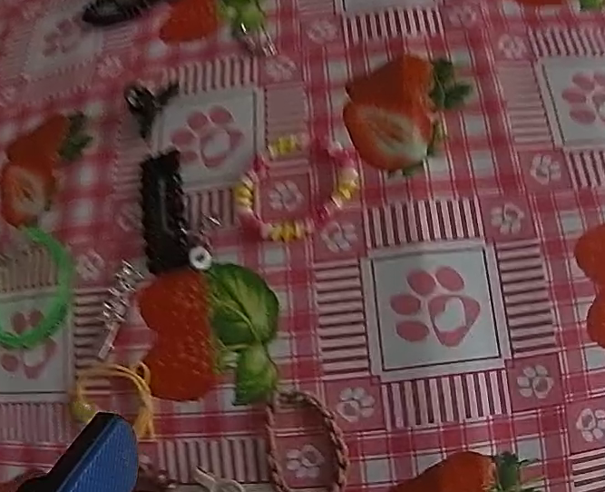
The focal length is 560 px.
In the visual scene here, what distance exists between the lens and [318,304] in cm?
30.8

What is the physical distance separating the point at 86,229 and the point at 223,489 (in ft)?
0.602

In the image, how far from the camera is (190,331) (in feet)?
1.030

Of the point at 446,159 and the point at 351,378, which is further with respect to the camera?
the point at 446,159

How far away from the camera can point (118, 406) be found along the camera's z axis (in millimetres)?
307

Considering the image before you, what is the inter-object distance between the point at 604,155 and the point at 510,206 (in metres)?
0.074

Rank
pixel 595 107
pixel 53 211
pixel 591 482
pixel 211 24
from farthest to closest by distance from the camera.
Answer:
pixel 211 24
pixel 53 211
pixel 595 107
pixel 591 482

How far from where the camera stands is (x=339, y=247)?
316mm

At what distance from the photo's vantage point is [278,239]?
32.2 centimetres

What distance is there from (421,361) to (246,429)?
10.2 cm

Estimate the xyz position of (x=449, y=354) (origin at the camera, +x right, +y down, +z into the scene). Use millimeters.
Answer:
(77, 58, 285)

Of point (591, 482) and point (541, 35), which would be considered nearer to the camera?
point (591, 482)

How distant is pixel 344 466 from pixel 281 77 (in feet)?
0.799

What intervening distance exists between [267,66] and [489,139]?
15.4cm

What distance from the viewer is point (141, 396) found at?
306 mm

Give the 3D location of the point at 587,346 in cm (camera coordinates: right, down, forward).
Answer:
(15.5, 5.5, 27.4)

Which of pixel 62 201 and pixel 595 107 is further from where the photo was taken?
pixel 62 201

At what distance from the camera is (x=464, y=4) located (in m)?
0.356

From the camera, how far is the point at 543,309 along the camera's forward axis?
28.5cm

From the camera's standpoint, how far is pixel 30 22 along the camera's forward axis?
42.4 centimetres

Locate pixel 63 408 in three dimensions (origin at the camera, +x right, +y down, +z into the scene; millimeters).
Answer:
(-149, 98, 311)

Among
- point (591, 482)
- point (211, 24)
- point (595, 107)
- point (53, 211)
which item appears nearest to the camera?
point (591, 482)

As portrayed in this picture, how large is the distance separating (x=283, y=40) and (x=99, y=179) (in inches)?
6.15
